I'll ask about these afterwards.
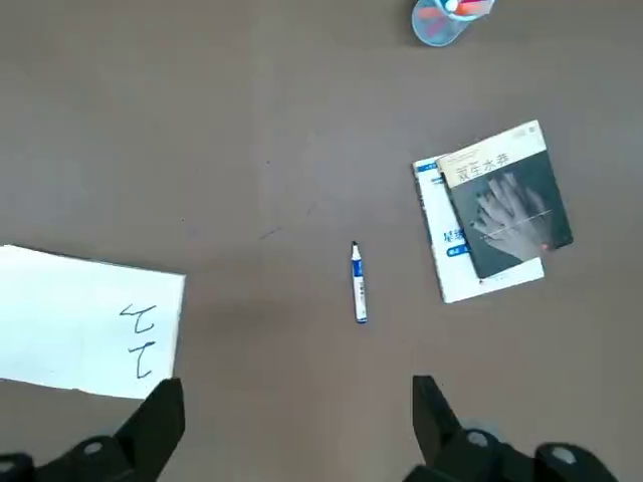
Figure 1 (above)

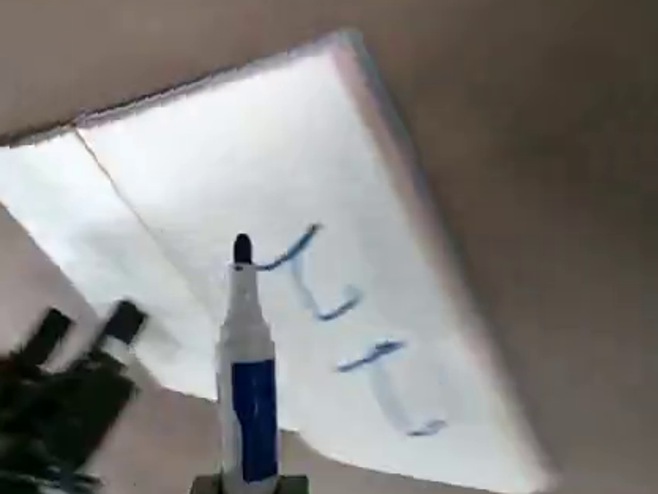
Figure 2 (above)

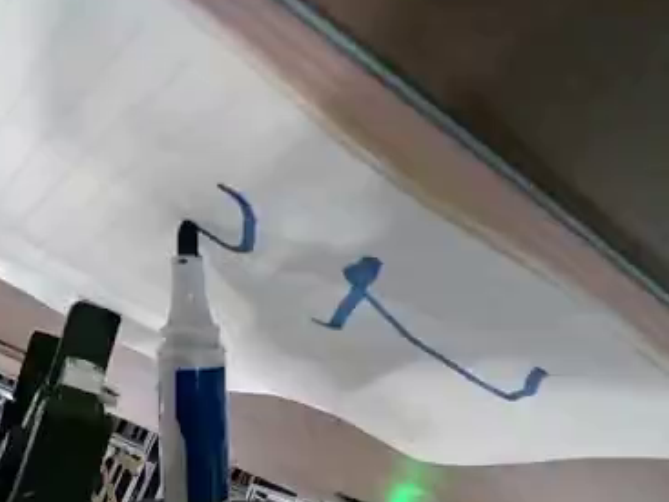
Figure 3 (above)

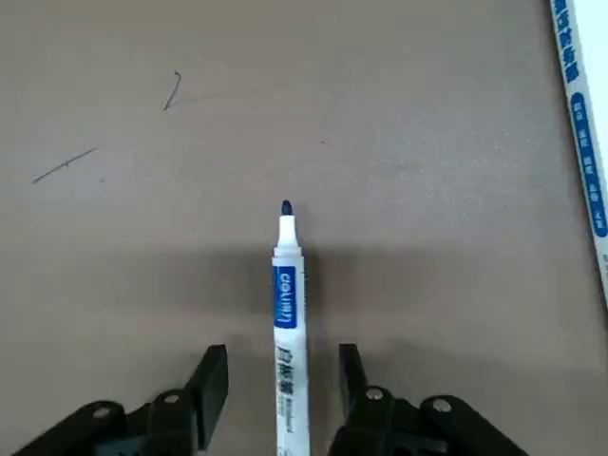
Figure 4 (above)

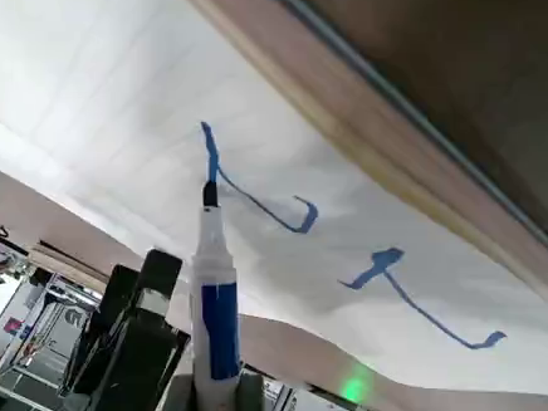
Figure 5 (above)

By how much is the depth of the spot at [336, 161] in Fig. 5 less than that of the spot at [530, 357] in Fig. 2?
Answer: 11.3 cm
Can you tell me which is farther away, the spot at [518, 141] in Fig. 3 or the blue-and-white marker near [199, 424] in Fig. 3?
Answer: The blue-and-white marker near [199, 424] in Fig. 3
